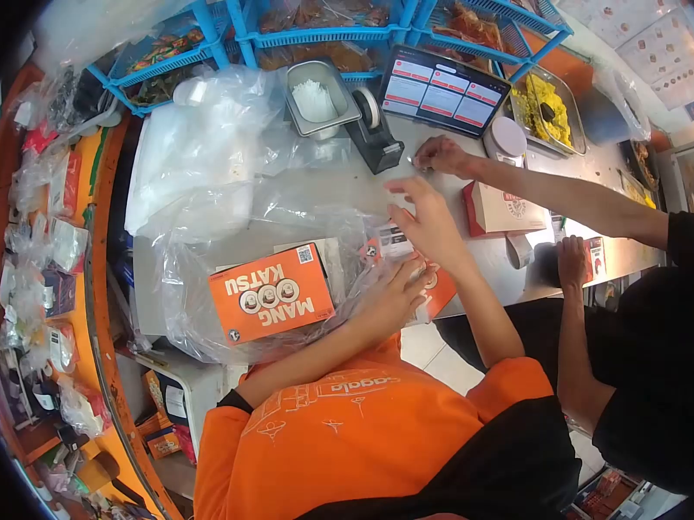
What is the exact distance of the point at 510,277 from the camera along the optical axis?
497 mm

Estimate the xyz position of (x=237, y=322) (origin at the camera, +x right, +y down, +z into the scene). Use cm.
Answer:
(-16.2, 9.1, 36.1)

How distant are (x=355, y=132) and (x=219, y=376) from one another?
3.605 ft

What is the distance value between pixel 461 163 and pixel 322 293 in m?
0.310

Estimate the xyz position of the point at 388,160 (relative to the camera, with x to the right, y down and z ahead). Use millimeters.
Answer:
(73, -178, 452)

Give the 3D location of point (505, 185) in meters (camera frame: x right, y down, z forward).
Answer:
(0.257, -0.124, 0.371)

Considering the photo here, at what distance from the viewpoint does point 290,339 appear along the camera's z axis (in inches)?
14.42

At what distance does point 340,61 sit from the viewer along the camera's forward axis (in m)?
0.506

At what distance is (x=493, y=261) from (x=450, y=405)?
0.373 metres

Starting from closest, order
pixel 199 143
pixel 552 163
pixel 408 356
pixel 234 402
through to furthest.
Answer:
pixel 234 402 < pixel 199 143 < pixel 552 163 < pixel 408 356

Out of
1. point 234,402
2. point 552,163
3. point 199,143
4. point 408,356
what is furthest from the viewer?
point 408,356

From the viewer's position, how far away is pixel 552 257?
51.1 cm

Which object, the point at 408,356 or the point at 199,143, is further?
the point at 408,356

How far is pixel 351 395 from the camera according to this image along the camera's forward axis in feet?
0.826

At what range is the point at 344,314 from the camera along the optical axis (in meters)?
0.371

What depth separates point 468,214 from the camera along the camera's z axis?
49.8 cm

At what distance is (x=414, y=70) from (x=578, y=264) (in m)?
0.525

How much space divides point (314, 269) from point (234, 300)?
0.418ft

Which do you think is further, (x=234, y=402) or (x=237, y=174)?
(x=237, y=174)

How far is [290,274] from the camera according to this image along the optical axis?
14.52 inches

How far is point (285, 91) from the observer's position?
1.305 ft

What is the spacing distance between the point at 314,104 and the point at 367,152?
0.147 m
